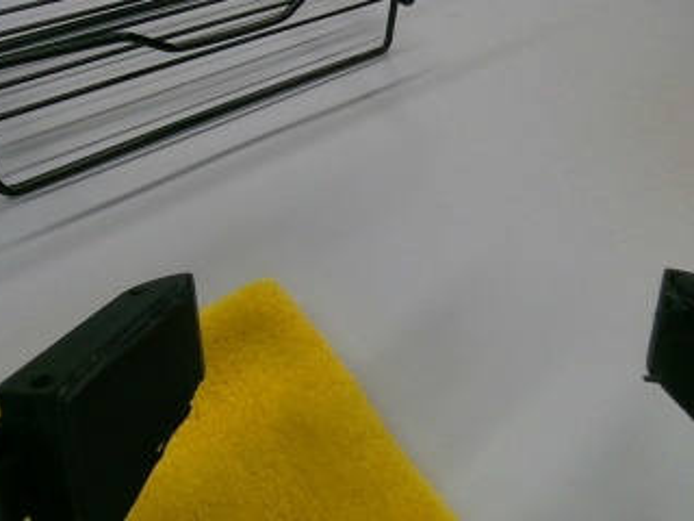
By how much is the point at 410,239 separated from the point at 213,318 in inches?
3.14

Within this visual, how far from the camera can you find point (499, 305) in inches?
6.71

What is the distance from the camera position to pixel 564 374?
0.155 m

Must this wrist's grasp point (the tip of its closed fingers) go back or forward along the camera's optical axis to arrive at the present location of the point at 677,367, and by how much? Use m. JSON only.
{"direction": "back", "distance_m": 0.036}

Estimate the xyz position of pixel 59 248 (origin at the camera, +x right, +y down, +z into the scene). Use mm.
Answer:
(-107, -4, 181)

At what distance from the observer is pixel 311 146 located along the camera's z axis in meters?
0.217

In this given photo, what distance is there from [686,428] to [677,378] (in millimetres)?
93

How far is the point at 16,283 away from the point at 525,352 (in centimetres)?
18.0

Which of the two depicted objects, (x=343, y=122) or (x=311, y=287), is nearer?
(x=311, y=287)

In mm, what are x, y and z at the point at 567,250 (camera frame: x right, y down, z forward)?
(89, -4, 186)

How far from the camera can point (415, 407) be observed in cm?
14.8

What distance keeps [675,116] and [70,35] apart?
0.327 meters

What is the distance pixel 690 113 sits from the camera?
0.240 metres

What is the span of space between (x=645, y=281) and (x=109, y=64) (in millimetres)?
272

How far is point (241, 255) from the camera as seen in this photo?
7.13 inches

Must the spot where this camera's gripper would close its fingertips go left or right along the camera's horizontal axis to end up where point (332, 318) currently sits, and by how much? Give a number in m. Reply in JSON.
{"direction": "left", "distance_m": 0.021}

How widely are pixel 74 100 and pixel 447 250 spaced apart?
18.9 cm

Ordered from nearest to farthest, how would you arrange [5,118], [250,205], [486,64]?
[250,205]
[5,118]
[486,64]

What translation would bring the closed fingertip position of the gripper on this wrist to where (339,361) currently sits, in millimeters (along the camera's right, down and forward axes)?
(-19, 26, 43)

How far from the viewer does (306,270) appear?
7.00 inches

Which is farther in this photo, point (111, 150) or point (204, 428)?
point (111, 150)

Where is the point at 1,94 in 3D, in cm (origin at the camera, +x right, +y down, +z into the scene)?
(-16.3, -7.8, 23.1)

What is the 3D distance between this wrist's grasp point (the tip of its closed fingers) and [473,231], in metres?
0.087

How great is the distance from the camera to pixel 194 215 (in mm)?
192

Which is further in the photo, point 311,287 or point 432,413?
point 311,287

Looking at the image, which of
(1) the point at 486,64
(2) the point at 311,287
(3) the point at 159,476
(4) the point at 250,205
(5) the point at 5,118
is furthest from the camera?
(1) the point at 486,64

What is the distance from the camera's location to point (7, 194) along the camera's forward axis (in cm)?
19.2
